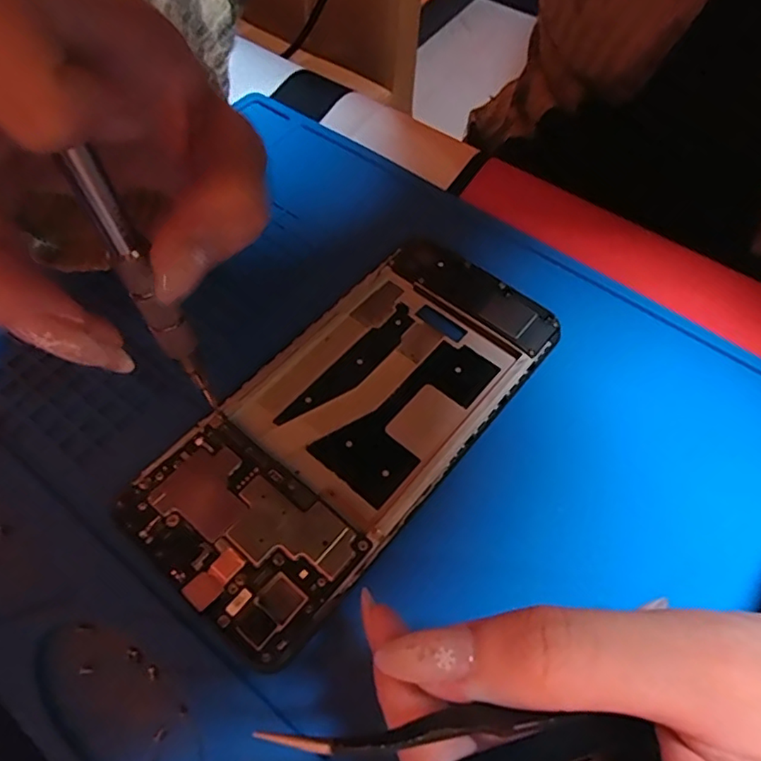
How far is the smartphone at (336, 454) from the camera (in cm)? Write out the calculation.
Opposite edges: (481, 268), (193, 611)
Real size parallel to the image plane ≈ 14.9 cm
Size in pixels = sqrt((481 - 193)^2 + (611 - 268)^2) = 448 px
Focal length ≈ 570 px
Depth = focal length * real size / size in pixels = 570 * 14.9 / 448 = 19.0 cm
